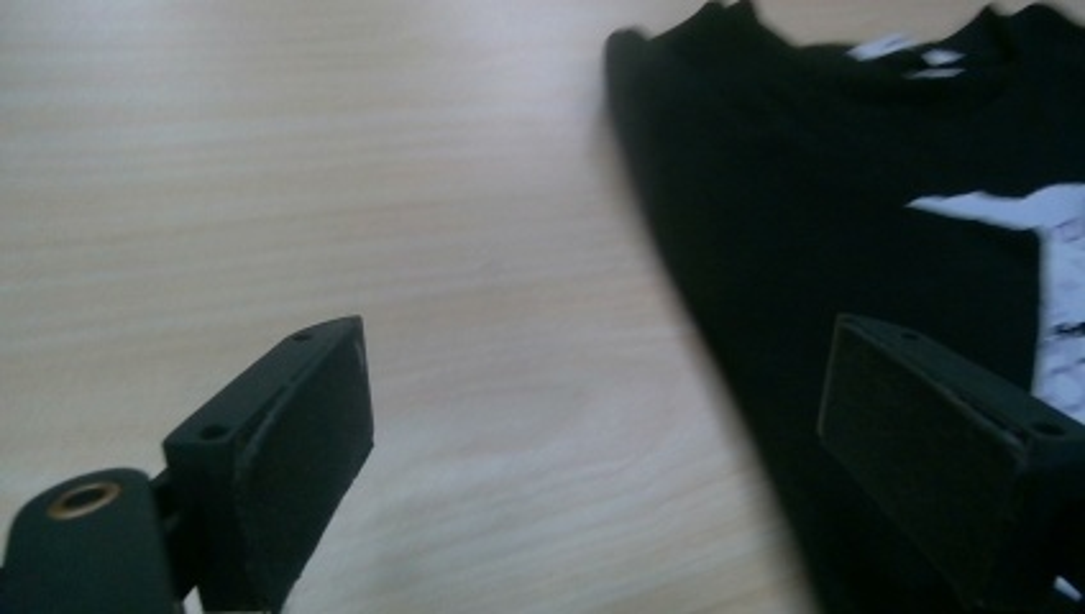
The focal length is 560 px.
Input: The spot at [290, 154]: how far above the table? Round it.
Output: About 0 cm
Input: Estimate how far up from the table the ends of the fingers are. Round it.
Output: About 5 cm
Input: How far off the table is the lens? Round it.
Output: About 15 cm
